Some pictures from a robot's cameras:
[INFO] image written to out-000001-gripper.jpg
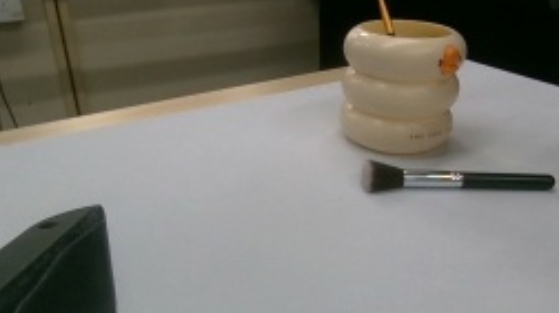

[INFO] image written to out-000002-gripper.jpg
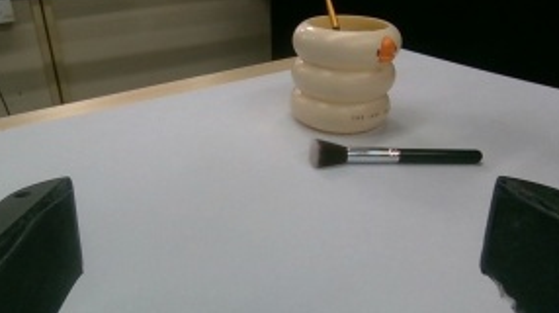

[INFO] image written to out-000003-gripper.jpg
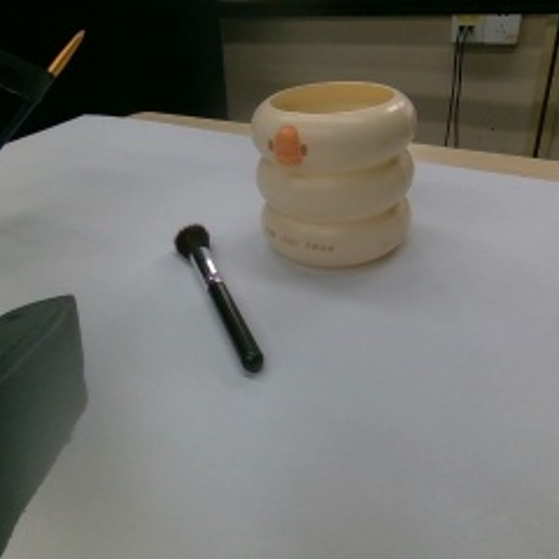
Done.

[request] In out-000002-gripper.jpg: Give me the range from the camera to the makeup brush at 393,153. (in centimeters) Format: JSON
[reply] {"answer_cm": 36.6}
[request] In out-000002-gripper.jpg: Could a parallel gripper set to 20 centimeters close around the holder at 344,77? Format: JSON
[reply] {"answer": true}
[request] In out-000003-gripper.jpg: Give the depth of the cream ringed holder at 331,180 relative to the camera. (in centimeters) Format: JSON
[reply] {"answer_cm": 29.4}
